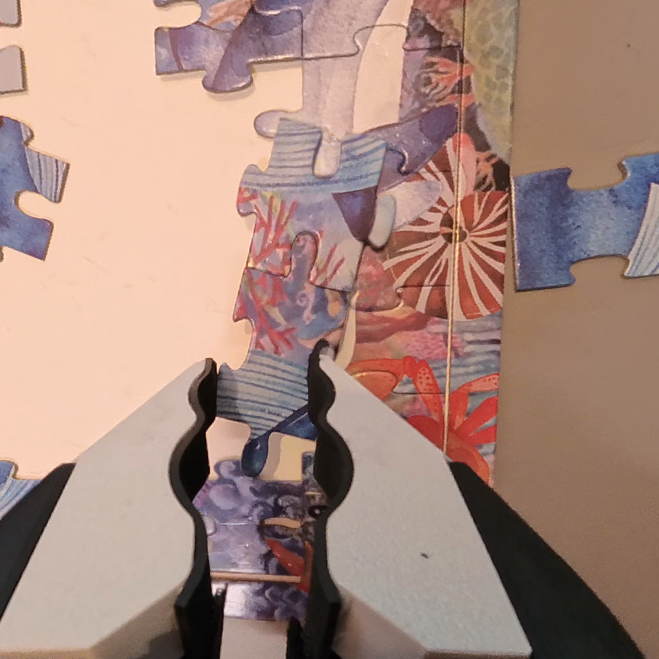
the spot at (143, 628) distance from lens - 5.7cm
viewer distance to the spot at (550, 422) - 16.5cm
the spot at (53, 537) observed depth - 6.8cm
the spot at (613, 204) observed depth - 16.8cm
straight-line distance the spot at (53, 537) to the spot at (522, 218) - 15.6cm
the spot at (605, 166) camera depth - 17.0cm
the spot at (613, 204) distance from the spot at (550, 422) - 6.6cm
